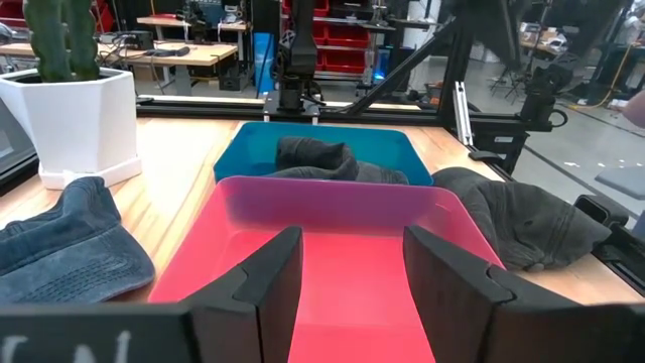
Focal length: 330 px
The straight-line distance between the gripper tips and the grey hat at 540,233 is 35.6 cm.
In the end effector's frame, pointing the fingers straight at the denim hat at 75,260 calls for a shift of 22.1 cm left and 9.8 cm down.
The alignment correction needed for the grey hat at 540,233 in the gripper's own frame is 23.6 cm right and 12.5 cm down.
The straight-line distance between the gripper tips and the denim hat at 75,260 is 27.7 cm.
